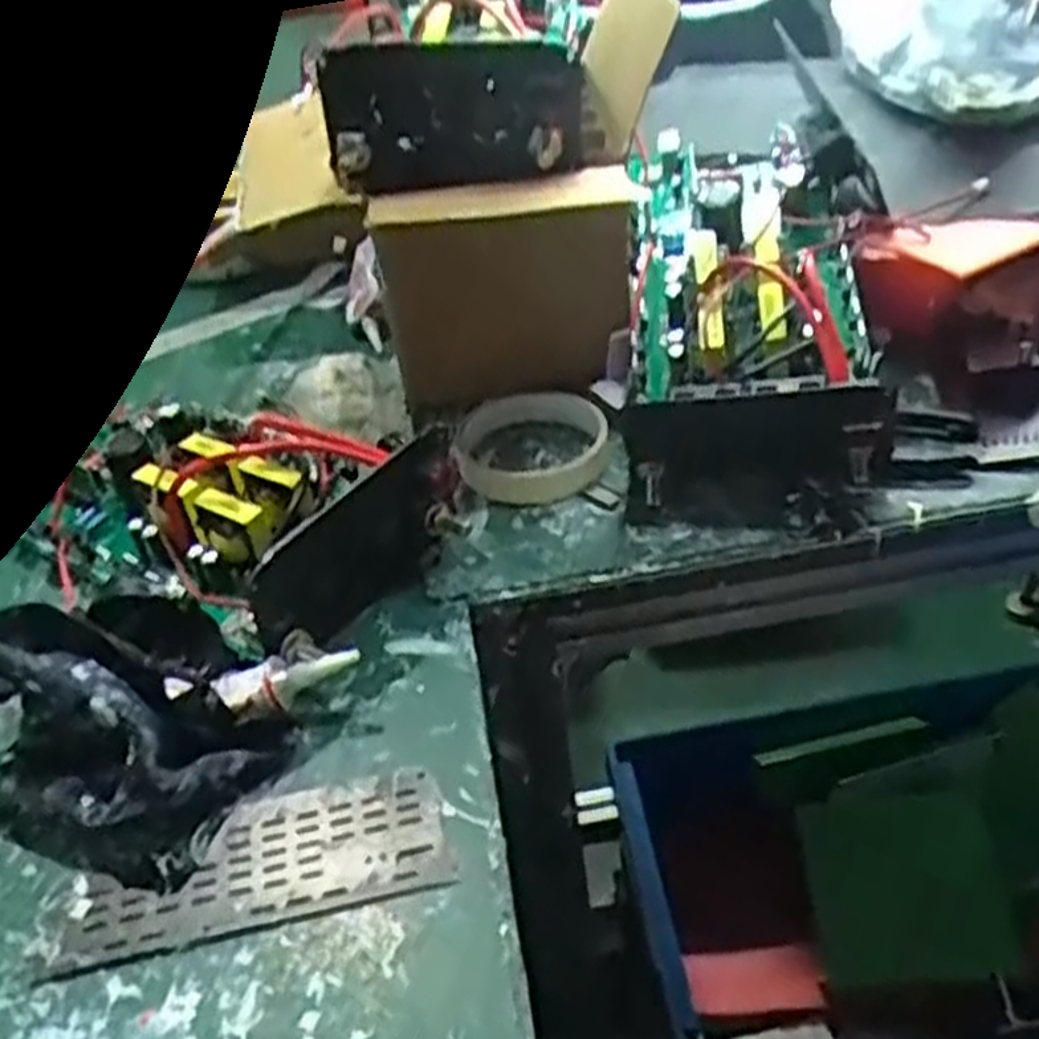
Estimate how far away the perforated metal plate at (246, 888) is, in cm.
41.3
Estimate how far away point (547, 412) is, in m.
0.588
